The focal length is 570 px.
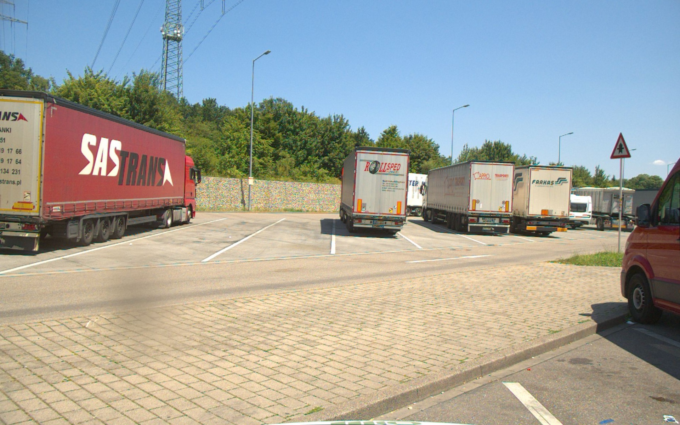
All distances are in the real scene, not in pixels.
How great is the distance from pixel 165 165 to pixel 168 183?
838 mm

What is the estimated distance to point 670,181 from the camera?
25.0 ft

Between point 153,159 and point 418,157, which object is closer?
point 153,159

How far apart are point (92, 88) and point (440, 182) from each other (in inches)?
1057

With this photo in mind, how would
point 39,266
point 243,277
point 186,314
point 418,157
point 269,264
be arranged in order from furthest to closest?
1. point 418,157
2. point 269,264
3. point 39,266
4. point 243,277
5. point 186,314

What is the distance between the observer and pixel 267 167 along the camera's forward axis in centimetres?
5342

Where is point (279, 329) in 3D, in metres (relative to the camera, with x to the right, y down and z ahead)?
(-0.75, 1.30, 6.45)

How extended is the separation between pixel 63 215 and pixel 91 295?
7416 mm

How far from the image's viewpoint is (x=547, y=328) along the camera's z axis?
707 cm

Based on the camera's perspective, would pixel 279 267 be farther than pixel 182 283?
Yes

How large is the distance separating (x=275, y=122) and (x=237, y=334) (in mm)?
52537

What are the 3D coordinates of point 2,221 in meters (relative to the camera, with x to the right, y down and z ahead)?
(-9.70, 0.35, 16.18)

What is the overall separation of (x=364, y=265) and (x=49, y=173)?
27.8 feet

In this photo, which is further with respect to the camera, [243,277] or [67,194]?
[67,194]

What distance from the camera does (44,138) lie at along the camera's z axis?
47.6ft

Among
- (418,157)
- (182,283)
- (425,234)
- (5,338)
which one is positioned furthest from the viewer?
(418,157)

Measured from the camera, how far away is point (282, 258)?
16895 millimetres

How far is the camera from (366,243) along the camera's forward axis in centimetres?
2313

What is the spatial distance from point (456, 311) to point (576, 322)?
1559mm

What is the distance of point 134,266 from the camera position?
550 inches

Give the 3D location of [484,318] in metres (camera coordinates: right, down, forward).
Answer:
(1.83, 1.37, 7.52)

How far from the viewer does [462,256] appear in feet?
61.3

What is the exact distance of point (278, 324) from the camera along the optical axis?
673cm
